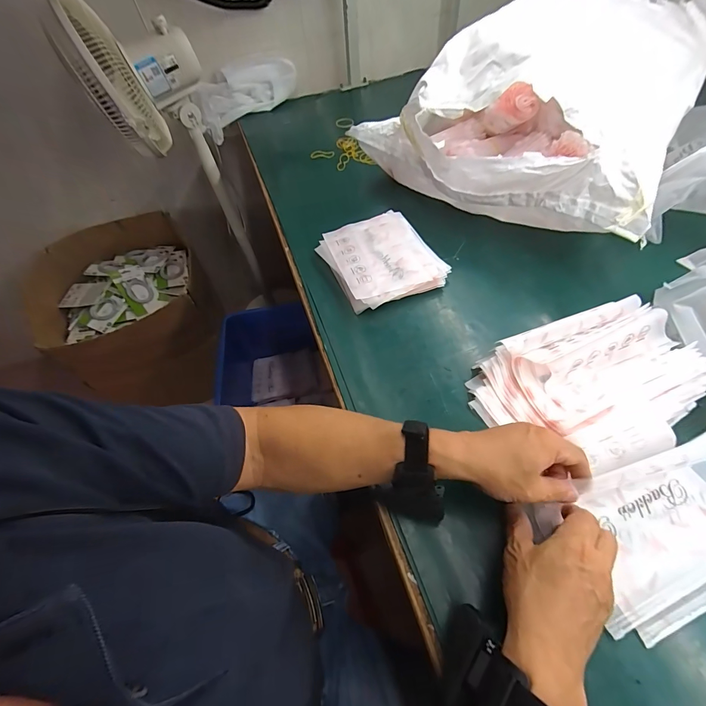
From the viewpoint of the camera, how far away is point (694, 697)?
0.294 m

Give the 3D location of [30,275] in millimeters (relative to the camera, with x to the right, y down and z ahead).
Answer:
(-1107, -267, 1218)

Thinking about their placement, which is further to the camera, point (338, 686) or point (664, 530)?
point (338, 686)

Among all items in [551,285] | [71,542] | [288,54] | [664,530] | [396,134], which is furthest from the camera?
[288,54]

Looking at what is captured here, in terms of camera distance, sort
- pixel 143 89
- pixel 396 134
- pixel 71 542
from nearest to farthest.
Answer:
1. pixel 71 542
2. pixel 396 134
3. pixel 143 89

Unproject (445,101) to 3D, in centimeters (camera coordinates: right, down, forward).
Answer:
(15.9, -43.4, 61.4)

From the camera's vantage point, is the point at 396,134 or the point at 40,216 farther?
the point at 40,216

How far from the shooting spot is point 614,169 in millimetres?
481

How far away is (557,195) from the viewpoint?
544 mm

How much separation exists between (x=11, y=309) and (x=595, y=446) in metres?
1.599

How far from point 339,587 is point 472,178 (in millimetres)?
674

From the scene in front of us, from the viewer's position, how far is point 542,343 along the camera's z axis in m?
0.430

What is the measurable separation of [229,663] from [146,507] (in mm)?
118

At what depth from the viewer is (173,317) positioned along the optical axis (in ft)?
3.345

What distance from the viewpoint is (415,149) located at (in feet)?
2.169

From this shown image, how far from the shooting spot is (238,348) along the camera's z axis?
1.379 metres

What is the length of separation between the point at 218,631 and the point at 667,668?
0.376 meters

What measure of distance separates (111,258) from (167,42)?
2.443 ft

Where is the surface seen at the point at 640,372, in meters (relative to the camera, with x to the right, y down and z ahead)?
(0.356, 0.025, 0.441)

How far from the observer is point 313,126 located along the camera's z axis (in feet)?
3.540

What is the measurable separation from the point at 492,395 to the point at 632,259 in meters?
0.398

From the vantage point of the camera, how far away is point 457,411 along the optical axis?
461 mm

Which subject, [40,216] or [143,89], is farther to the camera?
[40,216]
